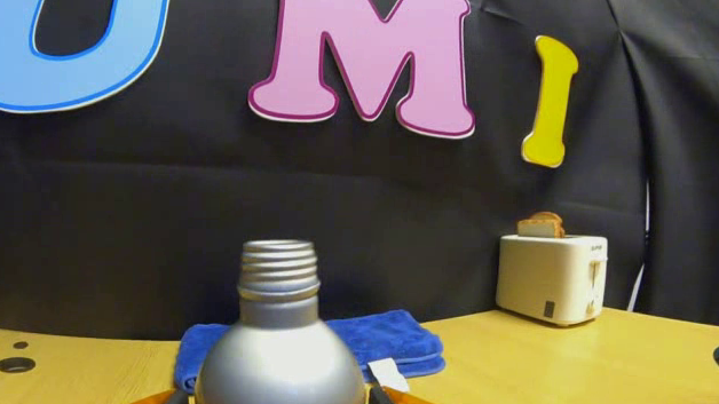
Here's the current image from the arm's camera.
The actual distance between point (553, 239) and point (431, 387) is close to 35 cm.
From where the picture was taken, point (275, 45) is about 38 cm away.
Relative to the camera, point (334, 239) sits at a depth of 46 cm.
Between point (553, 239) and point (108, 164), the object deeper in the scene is point (553, 239).
